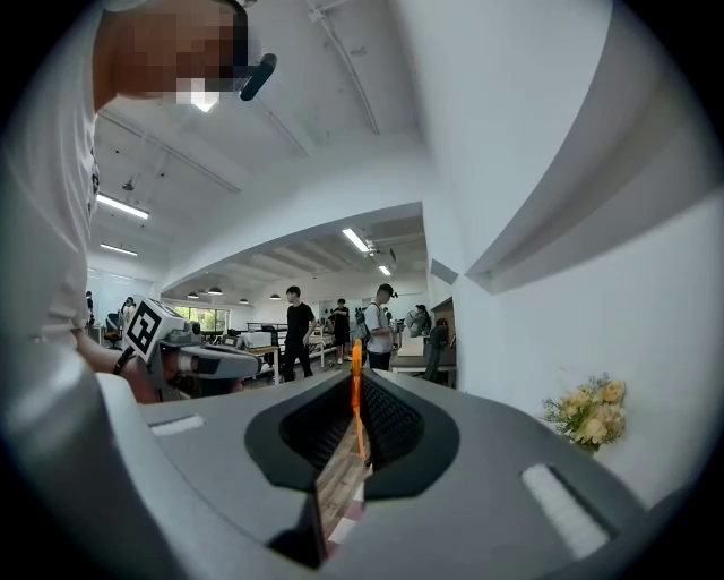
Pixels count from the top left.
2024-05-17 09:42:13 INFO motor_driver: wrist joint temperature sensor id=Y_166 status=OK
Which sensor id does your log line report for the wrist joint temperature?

The log line reports the sensor id Y_166.

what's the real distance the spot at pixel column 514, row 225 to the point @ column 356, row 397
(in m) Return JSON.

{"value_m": 0.60}

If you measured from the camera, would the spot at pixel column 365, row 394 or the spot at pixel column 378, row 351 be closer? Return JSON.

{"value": "spot at pixel column 365, row 394"}

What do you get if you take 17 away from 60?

43

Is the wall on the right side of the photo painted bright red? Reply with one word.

No

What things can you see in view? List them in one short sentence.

I can see a gripper with dark jaws, an orange object, yellowish flowers, a black-and-white square marker, several people and ceiling lights.

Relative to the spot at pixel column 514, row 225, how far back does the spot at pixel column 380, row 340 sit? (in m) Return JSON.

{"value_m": 1.69}

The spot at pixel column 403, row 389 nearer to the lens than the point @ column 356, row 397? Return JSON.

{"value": true}

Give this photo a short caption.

Gripper's view of a busy workshop

